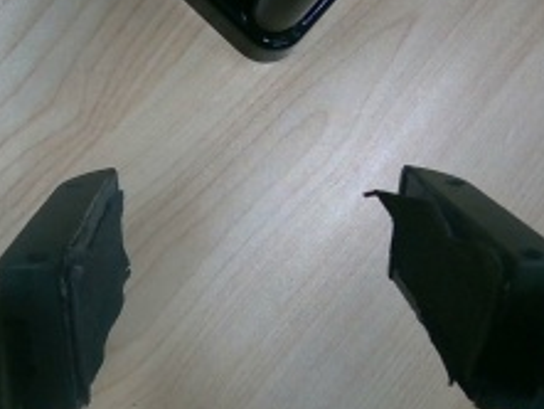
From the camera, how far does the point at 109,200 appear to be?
3.87 inches

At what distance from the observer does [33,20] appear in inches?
6.26

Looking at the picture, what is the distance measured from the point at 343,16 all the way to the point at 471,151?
6.6cm

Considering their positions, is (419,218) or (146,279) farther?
(146,279)

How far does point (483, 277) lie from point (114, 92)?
12.4 centimetres

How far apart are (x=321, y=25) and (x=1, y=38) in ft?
0.34

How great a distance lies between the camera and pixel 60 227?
0.269 ft

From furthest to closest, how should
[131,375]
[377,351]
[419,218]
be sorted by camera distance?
1. [377,351]
2. [131,375]
3. [419,218]

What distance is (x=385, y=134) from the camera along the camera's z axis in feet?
0.62

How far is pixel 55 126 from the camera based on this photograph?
0.523 feet

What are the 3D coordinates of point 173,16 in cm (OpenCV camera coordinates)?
(-3.2, -6.1, 17.1)

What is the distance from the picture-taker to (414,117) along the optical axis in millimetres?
193

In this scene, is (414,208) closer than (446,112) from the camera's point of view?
Yes

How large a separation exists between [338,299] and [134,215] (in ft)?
0.24

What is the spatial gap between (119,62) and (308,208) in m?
0.08

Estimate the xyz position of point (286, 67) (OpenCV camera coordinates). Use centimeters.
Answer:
(0.4, -4.6, 18.1)

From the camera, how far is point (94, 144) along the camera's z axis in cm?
16.2

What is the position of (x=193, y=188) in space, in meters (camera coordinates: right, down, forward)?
(-0.025, -0.005, 0.170)

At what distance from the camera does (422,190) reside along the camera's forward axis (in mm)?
104

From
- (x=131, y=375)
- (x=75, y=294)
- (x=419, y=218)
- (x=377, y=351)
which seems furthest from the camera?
(x=377, y=351)

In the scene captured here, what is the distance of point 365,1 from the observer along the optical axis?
0.19 m

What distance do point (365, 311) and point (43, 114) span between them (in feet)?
0.40

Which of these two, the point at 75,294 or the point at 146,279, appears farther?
the point at 146,279
